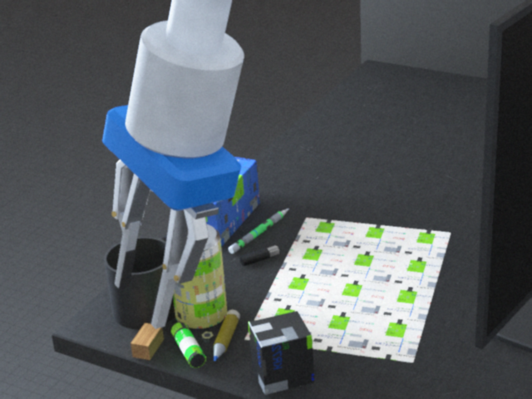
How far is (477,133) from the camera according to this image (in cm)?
181.0

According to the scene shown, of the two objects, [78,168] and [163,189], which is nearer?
[163,189]

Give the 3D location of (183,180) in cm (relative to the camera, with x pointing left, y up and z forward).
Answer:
(5.7, 1.3, 76.1)

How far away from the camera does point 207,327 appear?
54.47 inches

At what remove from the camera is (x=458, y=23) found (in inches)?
77.65

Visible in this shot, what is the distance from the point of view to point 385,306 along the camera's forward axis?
1408 mm

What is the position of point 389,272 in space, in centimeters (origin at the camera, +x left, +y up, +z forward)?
(-16.5, -9.7, 147.4)

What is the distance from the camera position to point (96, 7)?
4751mm

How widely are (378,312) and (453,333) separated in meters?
0.100

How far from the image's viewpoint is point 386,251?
4.983ft

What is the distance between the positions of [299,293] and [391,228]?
0.203m

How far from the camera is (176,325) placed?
4.478ft

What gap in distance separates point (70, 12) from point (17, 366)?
2428mm

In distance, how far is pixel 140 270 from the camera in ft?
4.759

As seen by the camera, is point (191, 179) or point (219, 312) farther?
point (219, 312)

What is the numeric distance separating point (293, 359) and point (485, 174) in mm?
359

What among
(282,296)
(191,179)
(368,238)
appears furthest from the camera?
(368,238)
